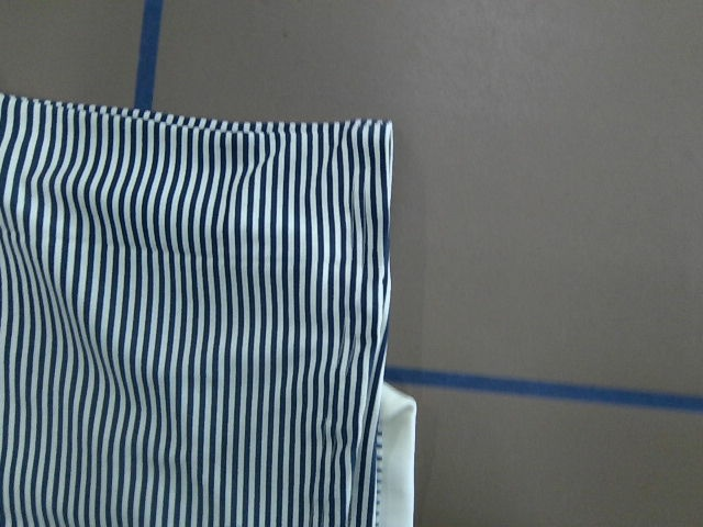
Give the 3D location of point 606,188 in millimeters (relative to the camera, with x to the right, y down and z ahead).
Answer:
(146, -42, 291)

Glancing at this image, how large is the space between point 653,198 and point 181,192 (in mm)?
265

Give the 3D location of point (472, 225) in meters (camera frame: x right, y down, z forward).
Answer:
(0.068, -0.021, 0.287)

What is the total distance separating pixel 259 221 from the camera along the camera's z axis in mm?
269

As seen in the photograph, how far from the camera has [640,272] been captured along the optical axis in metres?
0.29

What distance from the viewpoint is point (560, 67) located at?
0.950ft

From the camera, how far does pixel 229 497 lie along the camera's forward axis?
27.6 cm

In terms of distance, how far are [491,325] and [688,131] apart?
16.1cm

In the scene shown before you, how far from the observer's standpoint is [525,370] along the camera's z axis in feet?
0.95

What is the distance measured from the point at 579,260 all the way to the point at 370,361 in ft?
0.44

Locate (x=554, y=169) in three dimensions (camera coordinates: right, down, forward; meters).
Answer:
(0.115, -0.053, 0.290)

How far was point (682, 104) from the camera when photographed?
0.960 ft

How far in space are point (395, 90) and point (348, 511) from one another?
233 millimetres

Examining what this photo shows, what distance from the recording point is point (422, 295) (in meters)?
0.28

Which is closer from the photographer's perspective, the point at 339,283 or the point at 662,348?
the point at 339,283

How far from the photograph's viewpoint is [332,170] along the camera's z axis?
0.901ft

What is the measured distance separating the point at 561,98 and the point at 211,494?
0.30 meters

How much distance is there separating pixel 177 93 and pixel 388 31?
4.80 inches

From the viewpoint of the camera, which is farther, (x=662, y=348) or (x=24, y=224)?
(x=662, y=348)

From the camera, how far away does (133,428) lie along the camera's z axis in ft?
0.90
